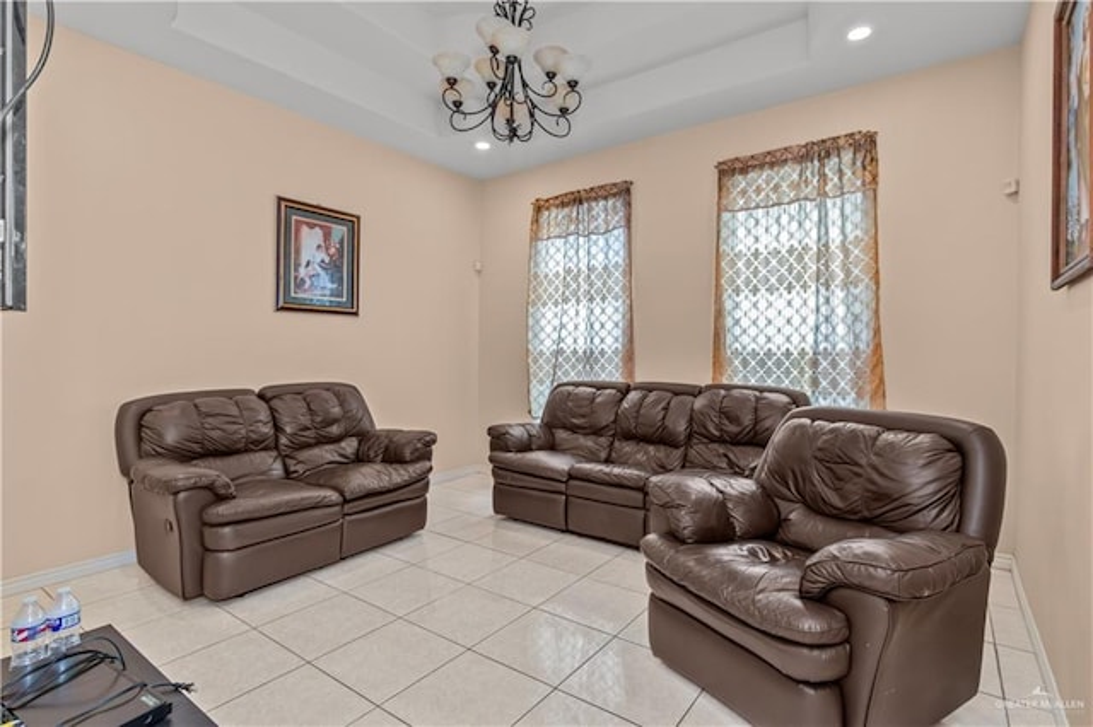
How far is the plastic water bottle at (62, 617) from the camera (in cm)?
153.4
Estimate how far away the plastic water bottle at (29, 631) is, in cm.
149.0
